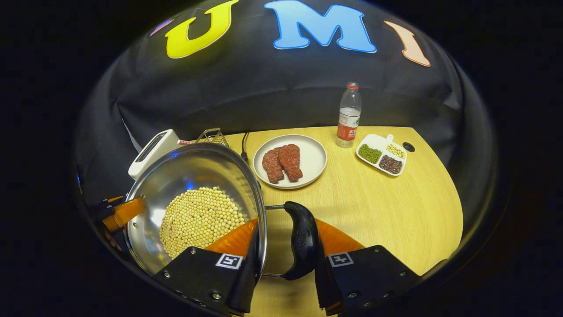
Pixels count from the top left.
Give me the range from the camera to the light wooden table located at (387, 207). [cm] 25.0 centimetres
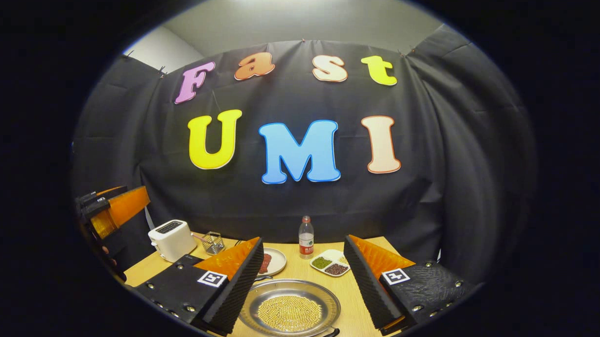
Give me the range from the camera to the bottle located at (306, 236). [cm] 55.6 centimetres
